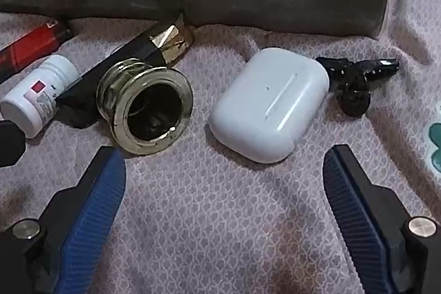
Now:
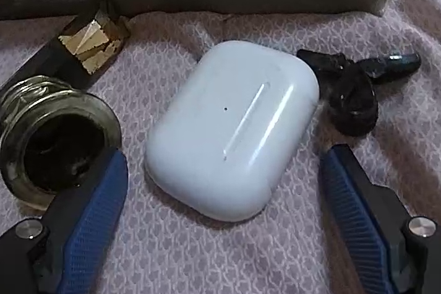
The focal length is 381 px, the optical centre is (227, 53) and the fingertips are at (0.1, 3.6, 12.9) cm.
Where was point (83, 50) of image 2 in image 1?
[165, 46]
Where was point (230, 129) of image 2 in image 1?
[269, 102]
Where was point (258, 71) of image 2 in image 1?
[290, 68]
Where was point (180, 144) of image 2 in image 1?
[234, 112]
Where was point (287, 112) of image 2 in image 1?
[307, 95]
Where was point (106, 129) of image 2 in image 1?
[184, 99]
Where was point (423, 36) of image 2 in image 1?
[403, 53]
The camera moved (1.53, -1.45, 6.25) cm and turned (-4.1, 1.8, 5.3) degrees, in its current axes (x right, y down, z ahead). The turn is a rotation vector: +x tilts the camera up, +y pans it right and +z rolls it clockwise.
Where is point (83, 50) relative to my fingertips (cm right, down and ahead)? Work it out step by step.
Match in image 1: (165, 46)
Lens distortion: too large to triangulate
Estimated depth ~ 14.4 cm
Right of the camera ~ -5.7 cm
Down from the camera ~ -0.1 cm
Offset = (right, down, depth) - fingertips = (-5.7, -0.1, 14.4) - (0.1, 3.6, 12.9) = (-5.8, -3.7, 1.5) cm
If I closed now, would that point be between the fingertips? no
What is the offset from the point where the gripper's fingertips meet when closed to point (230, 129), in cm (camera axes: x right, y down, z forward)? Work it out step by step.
Match in image 1: (269, 102)
Lens distortion: small
Corrected for the turn = (269, 102) rotated by (4.1, -1.8, -5.3) degrees = (260, 71)
Shift in y = 71 - 129 = -58 px
Pixels from centre = 71 - 53 = 18 px
Depth = (focal length * move down - pixels from centre * move ahead) / shift = (381 * (-1.45) - 18 * 6.25) / (-58) = (-552.45 - 112.5) / (-58) = -664.95 / (-58) = 11.5 cm
Right of the camera = (x - centre x) * depth / focal length = (230 - 227) * 11.5 / 381 = 0.1 cm
Down from the camera = (y - centre y) * depth / focal length = (129 - 53) * 11.5 / 381 = 2.3 cm
Offset = (right, down, depth) - fingertips = (0.1, 2.3, 11.5) - (0.1, 3.6, 12.9) = (0.0, -1.3, -1.4) cm
If I closed now, would that point be between the fingertips? maybe
